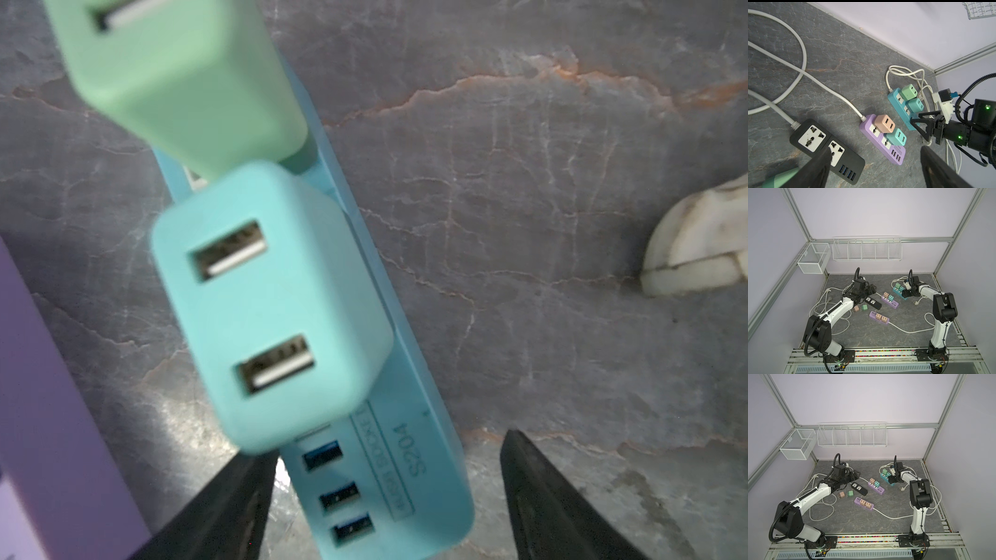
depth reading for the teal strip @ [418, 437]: 9.4 centimetres.
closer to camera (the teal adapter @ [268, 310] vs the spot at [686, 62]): The teal adapter @ [268, 310].
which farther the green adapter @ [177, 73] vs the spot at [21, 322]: The spot at [21, 322].
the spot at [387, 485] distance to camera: 9.6 centimetres.
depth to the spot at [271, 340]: 4.9 centimetres.
